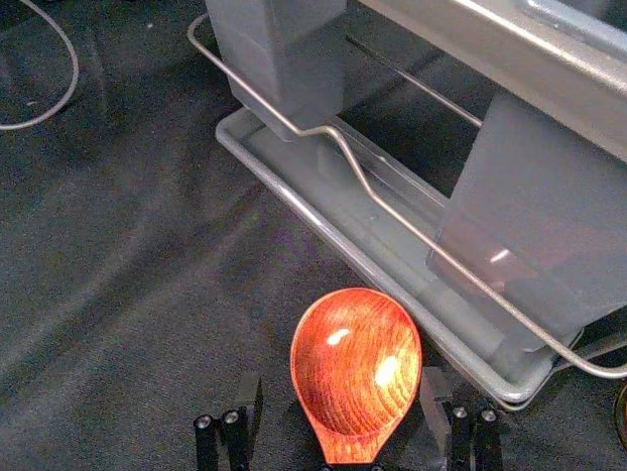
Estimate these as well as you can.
### which is deeper the point at (x=375, y=23) or the point at (x=263, y=345)
(A) the point at (x=375, y=23)
(B) the point at (x=263, y=345)
(A) the point at (x=375, y=23)

### Does the camera see the point at (x=558, y=215) at a greater distance than the point at (x=157, y=39)?
(A) No
(B) Yes
(A) No

### Tell me: the point at (x=79, y=286) or the point at (x=309, y=17), which is nearer the camera?
(A) the point at (x=309, y=17)
(B) the point at (x=79, y=286)
(A) the point at (x=309, y=17)

